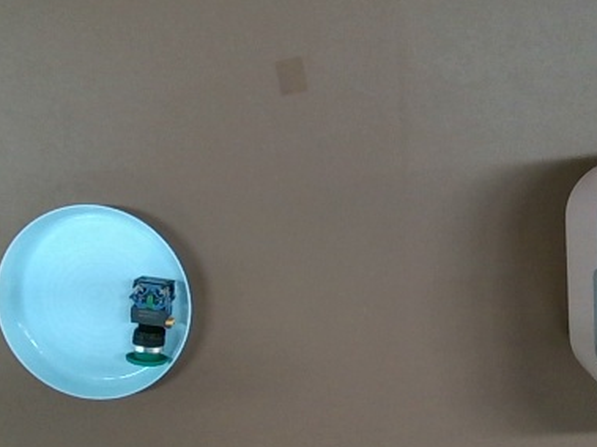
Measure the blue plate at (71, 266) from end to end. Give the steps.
Actual size ≈ 18.6 cm
Opposite edges: (22, 231), (164, 373)
Apparent size = √((164 - 22)² + (373 - 231)²) = 201 px
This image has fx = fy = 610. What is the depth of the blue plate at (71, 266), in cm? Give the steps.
Distance from the camera = focal length × actual size / apparent size = 610 × 18.6 / 201 = 56.4 cm
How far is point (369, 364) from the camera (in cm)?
57.3
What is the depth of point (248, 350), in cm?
57.9
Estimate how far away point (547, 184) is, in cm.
53.6
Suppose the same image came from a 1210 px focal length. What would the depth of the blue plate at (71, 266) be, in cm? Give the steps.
Distance from the camera = focal length × actual size / apparent size = 1210 × 18.6 / 201 = 112.0 cm
